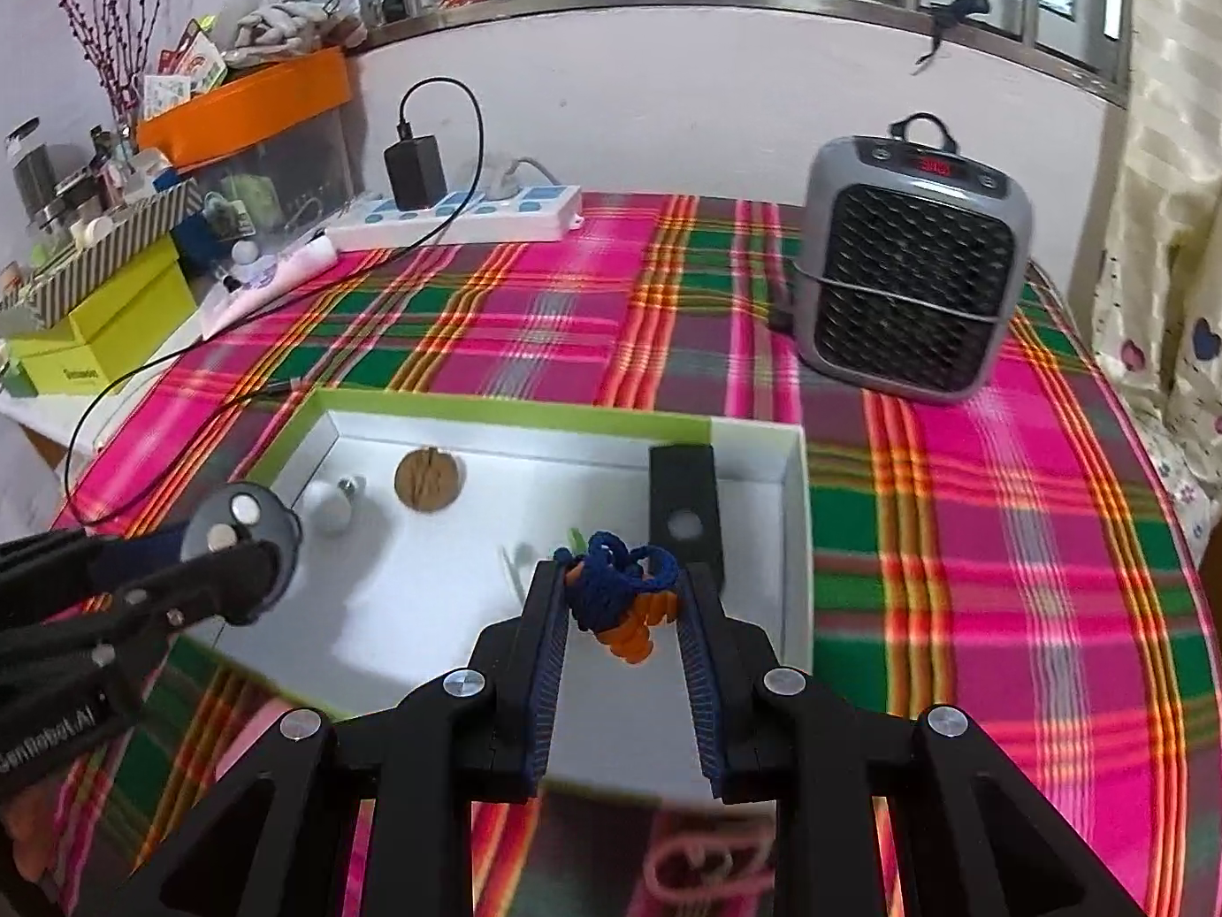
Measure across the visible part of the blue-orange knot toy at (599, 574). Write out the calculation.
True size ≈ 3.0 cm
Edge pixels: (562, 548), (666, 621)
Size in pixels = sqrt((666 - 562)^2 + (621 - 548)^2) = 127 px
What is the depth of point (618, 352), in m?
0.312
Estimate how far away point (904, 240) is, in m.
0.212
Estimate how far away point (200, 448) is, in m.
0.282
